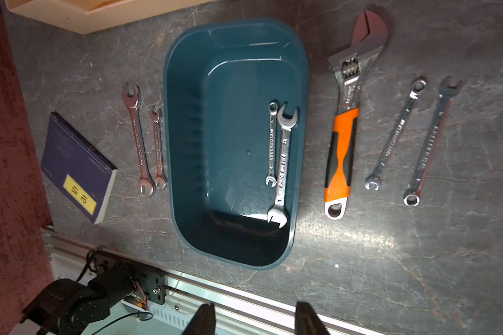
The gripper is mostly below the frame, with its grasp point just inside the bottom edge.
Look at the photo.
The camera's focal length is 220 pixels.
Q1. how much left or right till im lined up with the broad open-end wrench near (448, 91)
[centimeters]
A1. Right by 18.5 centimeters.

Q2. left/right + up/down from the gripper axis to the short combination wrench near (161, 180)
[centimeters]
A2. Left by 15.9 centimeters, then down by 6.4 centimeters.

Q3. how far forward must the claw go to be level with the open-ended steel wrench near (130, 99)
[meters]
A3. 0.325 meters.

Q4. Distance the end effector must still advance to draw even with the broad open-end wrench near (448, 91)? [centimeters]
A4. 16.6 centimeters.

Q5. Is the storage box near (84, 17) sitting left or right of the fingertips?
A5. Left.

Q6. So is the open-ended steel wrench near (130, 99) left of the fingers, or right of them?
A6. Left.

